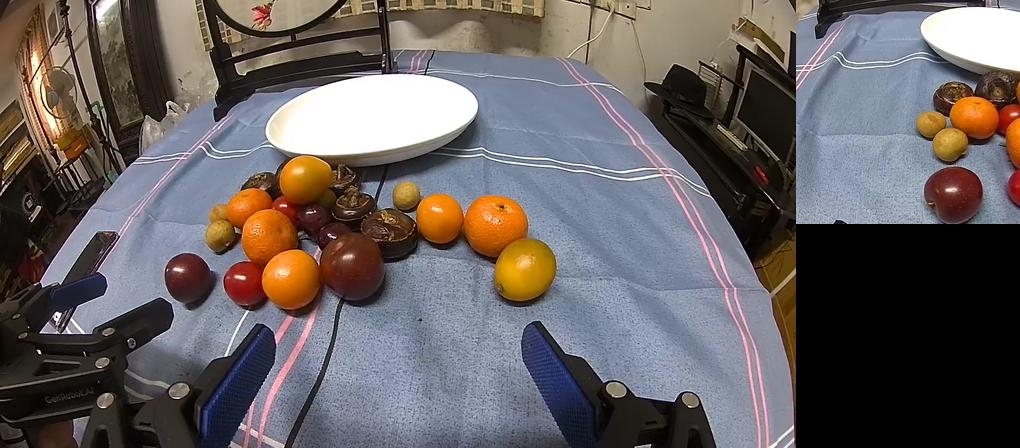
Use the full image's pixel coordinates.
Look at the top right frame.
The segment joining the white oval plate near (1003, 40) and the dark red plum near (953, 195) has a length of 30.7 cm.
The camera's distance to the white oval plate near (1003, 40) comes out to 36.0 cm.
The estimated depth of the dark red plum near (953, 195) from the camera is 13.7 cm.
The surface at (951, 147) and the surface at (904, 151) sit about 4.3 cm from each other.
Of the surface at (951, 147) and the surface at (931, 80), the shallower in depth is the surface at (951, 147).
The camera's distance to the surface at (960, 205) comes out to 13.5 cm.
